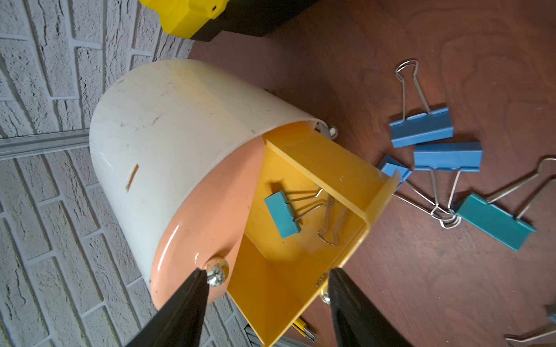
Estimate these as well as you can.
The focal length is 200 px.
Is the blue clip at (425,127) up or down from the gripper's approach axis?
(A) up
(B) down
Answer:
(A) up
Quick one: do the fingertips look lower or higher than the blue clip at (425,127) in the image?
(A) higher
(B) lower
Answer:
(B) lower
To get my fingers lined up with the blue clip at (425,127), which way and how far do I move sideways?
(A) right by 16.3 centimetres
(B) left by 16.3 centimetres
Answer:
(A) right by 16.3 centimetres
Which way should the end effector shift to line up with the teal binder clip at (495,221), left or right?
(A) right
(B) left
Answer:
(A) right
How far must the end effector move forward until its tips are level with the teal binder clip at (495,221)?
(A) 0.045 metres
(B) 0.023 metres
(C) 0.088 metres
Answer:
(C) 0.088 metres
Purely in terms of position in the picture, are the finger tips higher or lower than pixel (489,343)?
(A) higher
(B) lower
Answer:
(A) higher
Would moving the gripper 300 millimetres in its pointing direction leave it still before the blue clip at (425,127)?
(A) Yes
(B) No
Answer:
(B) No
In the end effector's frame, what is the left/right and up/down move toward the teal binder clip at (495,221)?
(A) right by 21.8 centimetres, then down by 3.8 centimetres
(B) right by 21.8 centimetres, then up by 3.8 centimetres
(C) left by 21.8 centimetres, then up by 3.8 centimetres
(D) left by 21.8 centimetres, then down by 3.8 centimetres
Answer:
(A) right by 21.8 centimetres, then down by 3.8 centimetres
